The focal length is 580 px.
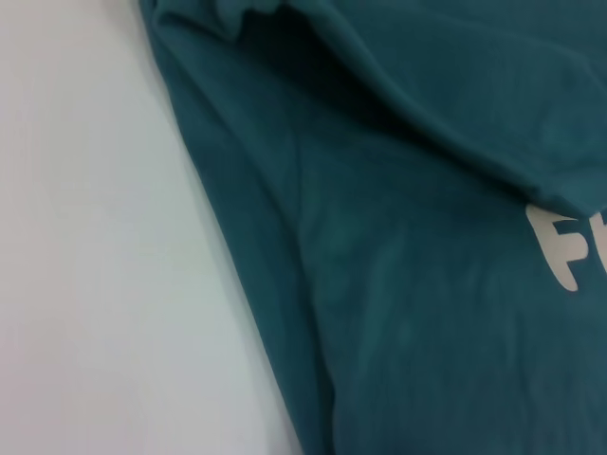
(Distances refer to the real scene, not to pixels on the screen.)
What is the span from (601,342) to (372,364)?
12.5 cm

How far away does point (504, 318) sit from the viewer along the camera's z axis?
0.814 ft

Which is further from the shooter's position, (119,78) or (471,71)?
(471,71)

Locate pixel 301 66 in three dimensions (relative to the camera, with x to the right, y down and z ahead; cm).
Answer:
(0.2, -7.1, 25.1)

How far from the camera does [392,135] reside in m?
0.258

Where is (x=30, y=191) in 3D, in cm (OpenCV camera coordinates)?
(-8.9, -1.3, 19.6)

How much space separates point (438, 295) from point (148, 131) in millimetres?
133

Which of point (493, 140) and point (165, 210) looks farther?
point (493, 140)

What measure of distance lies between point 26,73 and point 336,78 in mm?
124

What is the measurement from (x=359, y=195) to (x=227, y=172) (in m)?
0.057

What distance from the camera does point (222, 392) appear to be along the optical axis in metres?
0.199

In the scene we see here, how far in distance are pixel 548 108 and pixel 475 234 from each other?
0.101 m

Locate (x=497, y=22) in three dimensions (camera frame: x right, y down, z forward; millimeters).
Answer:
(111, -115, 322)

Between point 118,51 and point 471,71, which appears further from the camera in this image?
point 471,71

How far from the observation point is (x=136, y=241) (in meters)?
0.204

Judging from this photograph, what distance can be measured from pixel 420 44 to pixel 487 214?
93 mm

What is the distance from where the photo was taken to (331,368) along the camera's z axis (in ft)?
0.686

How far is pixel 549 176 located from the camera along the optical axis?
0.287 m

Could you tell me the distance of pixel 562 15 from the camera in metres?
0.352

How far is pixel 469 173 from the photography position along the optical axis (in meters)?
0.269

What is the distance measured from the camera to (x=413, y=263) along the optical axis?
9.45 inches
